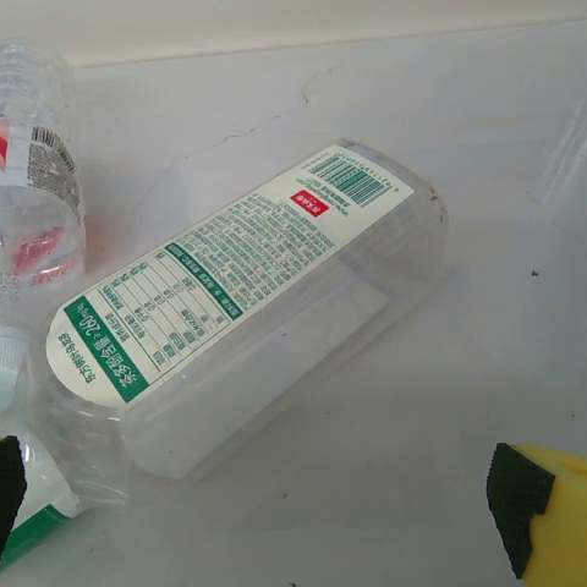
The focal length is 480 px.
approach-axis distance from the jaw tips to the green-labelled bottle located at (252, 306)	48 millimeters
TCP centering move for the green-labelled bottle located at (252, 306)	1 millimeter to the left and 10 millimeters up
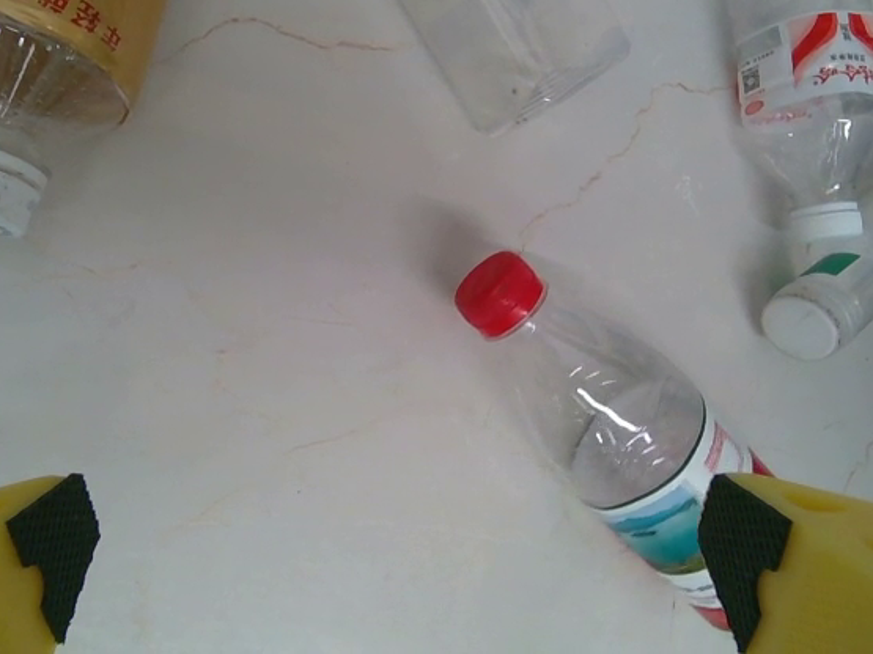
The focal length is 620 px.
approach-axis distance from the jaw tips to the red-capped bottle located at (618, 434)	148 millimeters
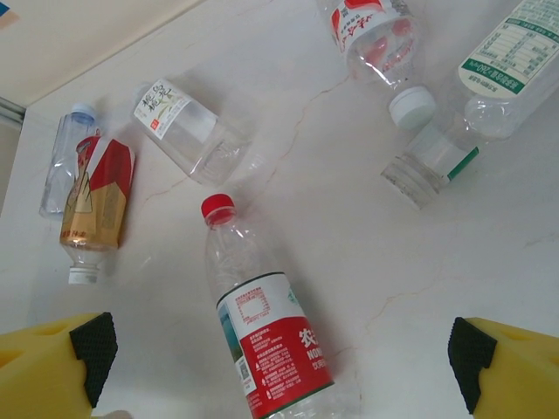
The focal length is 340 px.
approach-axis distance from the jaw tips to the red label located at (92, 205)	291 millimeters
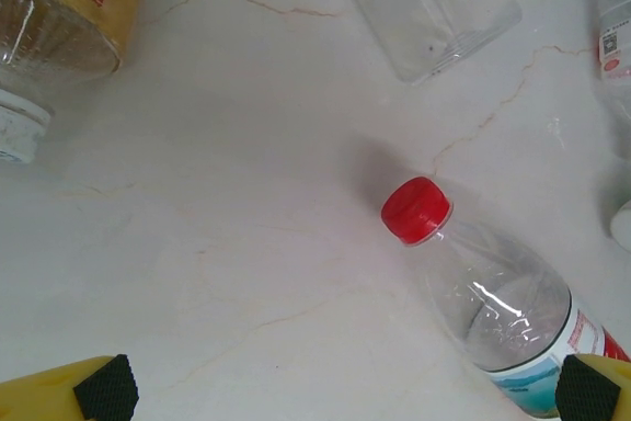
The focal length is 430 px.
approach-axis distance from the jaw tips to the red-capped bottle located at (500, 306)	146 millimeters
